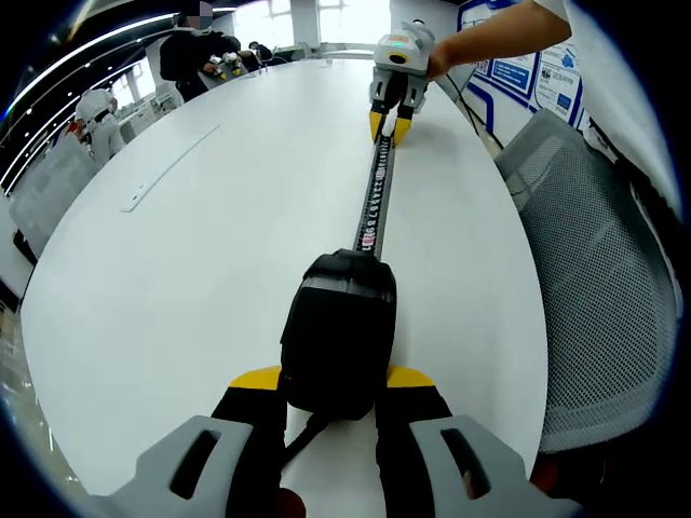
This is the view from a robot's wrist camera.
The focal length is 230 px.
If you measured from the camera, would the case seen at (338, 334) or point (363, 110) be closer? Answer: the case seen at (338, 334)
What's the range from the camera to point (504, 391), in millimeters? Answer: 128 millimeters
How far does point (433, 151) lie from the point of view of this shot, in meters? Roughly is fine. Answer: 0.31 meters
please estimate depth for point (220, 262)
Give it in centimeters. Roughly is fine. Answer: 20 centimeters
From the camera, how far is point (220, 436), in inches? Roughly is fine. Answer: 2 inches
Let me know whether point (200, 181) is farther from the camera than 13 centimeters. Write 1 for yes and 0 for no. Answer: 1
